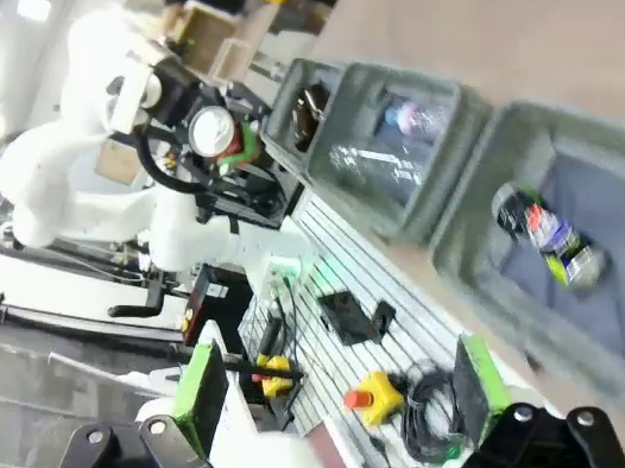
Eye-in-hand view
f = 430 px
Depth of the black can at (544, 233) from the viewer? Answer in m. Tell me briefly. Along the camera's viewing axis, the black can at (544, 233) is 0.382m out.
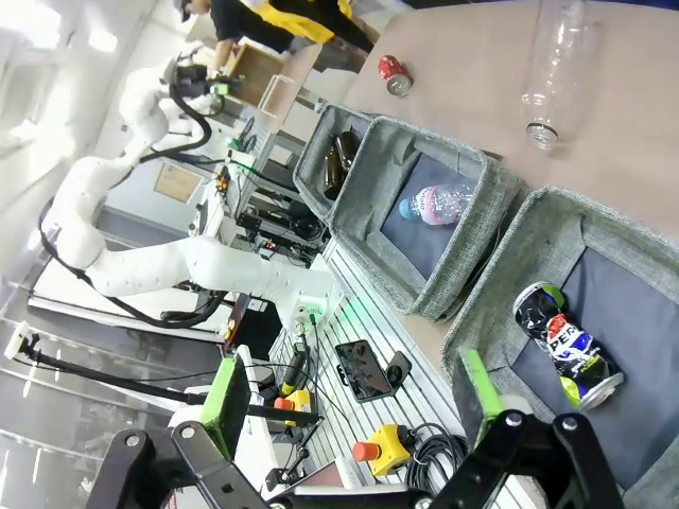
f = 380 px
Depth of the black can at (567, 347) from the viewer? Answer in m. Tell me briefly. Along the camera's viewing axis, the black can at (567, 347) is 0.299m out.
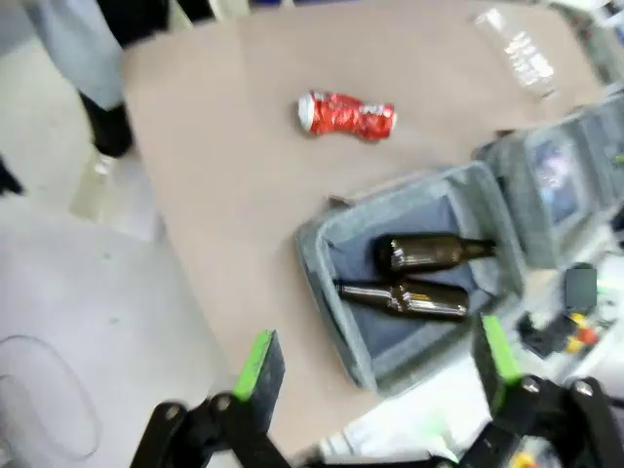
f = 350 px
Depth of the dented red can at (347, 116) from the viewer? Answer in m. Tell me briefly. Along the camera's viewing axis, the dented red can at (347, 116) is 0.440m out.
